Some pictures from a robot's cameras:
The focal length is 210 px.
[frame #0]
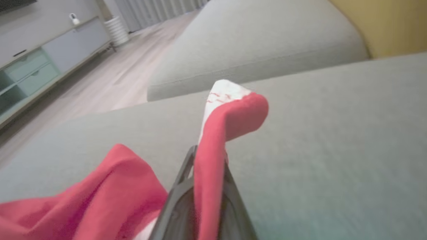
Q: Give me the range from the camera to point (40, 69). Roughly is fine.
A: around 6 feet
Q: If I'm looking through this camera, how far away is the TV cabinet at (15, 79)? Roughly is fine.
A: around 6 feet
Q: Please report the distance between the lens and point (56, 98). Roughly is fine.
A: around 7 feet
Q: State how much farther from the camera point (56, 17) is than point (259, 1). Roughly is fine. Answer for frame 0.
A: around 6 feet
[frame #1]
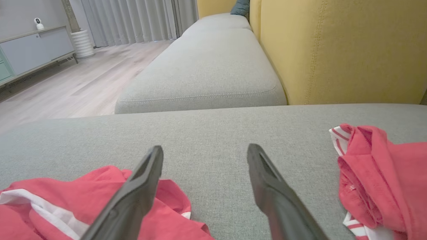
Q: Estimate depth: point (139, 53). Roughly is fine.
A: around 10 feet
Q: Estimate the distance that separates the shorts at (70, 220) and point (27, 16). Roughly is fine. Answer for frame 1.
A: around 11 feet
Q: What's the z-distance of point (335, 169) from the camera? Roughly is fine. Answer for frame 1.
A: around 1 foot
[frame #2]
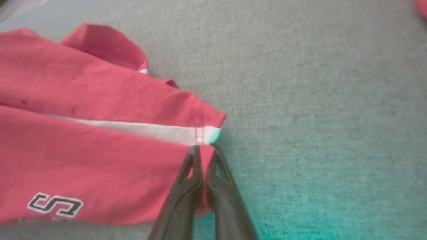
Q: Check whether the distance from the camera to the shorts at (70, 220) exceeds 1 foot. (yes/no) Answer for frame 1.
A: no
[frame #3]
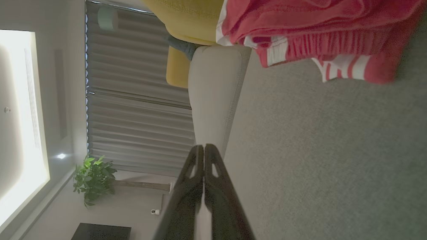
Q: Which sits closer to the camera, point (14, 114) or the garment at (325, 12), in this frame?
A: the garment at (325, 12)
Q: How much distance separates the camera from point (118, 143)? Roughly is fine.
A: around 13 feet
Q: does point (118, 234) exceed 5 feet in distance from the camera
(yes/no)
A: yes
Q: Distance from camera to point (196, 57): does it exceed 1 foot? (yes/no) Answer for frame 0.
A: yes
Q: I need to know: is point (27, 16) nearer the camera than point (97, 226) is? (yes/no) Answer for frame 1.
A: no
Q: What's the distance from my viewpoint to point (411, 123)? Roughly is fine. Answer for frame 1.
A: around 1 foot
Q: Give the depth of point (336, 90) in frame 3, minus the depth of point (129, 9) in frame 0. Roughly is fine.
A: -11 feet
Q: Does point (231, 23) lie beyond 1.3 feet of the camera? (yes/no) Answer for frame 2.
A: no
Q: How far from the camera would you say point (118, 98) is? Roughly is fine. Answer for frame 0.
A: around 5 feet
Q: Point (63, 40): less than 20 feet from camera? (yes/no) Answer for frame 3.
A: yes
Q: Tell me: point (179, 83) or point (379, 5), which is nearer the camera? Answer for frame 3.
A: point (379, 5)
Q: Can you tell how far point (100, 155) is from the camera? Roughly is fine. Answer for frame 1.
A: around 1 foot
